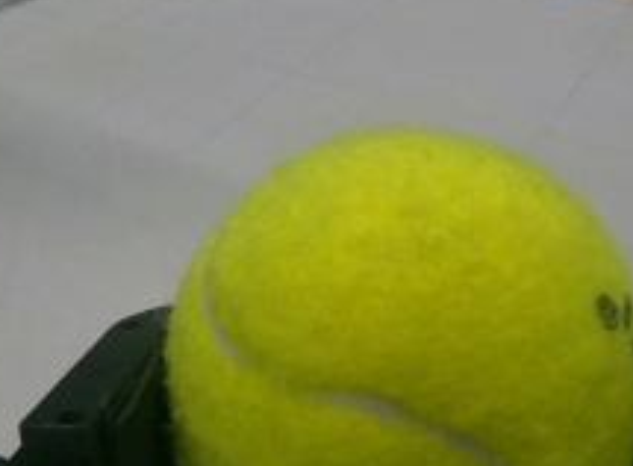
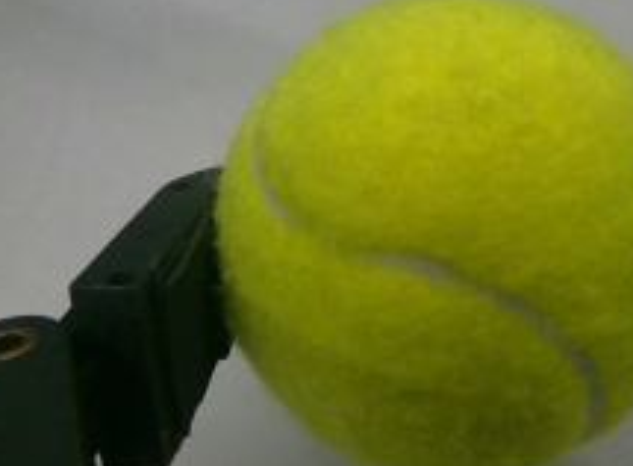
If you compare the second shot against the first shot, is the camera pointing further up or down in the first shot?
Up.
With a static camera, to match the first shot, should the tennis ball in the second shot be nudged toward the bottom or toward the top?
Toward the bottom.
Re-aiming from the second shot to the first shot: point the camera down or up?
Up.
